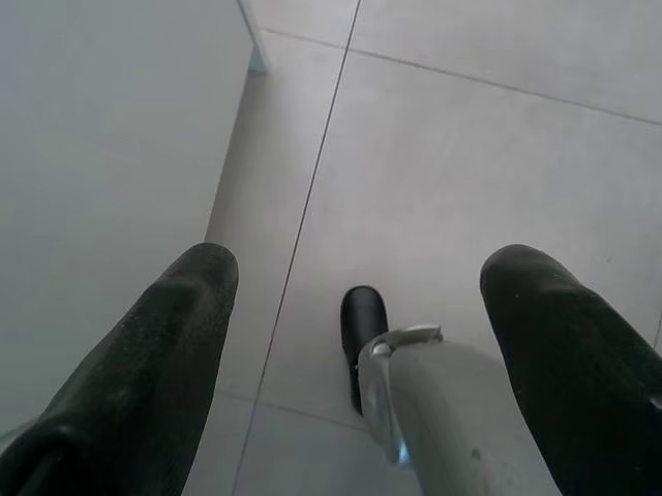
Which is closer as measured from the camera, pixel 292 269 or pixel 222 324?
pixel 222 324

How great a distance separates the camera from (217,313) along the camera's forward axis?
86 mm

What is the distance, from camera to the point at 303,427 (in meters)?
0.629

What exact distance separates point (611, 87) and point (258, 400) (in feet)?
2.375

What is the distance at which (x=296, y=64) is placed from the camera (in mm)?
648

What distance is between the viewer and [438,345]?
0.300 meters

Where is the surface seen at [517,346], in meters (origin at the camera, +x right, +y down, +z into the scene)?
(0.037, 0.020, 0.085)

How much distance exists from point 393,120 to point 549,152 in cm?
24.5

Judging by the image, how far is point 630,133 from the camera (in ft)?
2.132

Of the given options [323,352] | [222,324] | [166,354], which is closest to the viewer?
[166,354]

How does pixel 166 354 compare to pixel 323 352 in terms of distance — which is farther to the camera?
pixel 323 352

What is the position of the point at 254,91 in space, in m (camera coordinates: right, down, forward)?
(-0.121, -0.238, 0.645)

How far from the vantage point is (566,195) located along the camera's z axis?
25.37 inches

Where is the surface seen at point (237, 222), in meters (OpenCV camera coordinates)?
(-0.145, -0.037, 0.637)

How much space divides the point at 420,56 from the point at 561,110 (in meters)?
0.233

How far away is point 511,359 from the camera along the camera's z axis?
0.293ft

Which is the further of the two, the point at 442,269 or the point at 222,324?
the point at 442,269

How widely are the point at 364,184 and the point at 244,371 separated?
0.333 metres

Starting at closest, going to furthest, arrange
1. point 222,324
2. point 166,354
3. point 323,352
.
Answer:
point 166,354 → point 222,324 → point 323,352

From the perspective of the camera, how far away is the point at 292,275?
0.636 m

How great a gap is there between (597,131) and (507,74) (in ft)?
0.540

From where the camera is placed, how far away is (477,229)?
64.1cm
